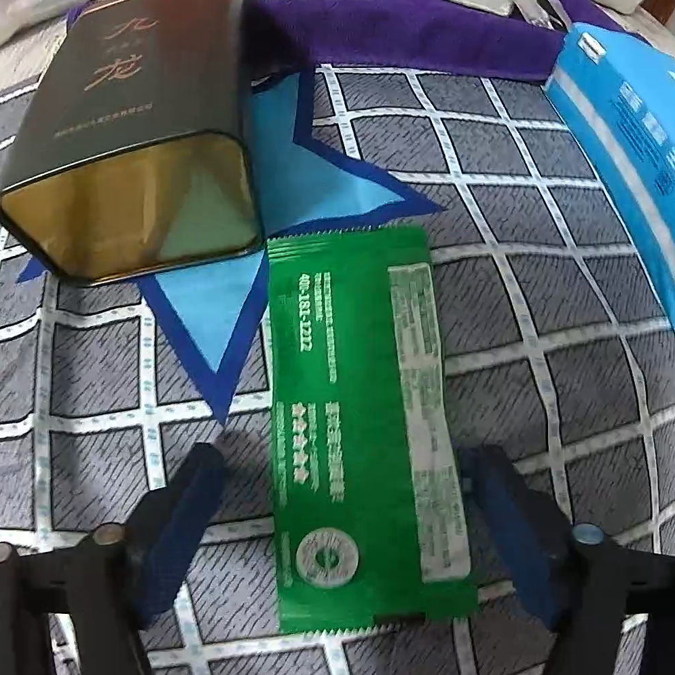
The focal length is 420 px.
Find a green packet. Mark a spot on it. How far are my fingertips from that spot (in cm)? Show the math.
Where the fingertips would meet: at (346, 450), depth ≈ 13.1 cm
Green packet: at (371, 530), depth ≈ 11.1 cm
Ahead = object depth - fingertip depth = 11.1 - 13.1 = -2.0 cm
Right of the fingertips ≈ 0.7 cm
Down from the fingertips ≈ 1.9 cm
Total distance = sqrt(ahead^2 + right^2 + down^2) = sqrt((-2.0)^2 + 0.7^2 + 1.9^2) = 2.8 cm
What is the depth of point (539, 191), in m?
0.163
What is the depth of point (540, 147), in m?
0.175
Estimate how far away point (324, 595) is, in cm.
10.5
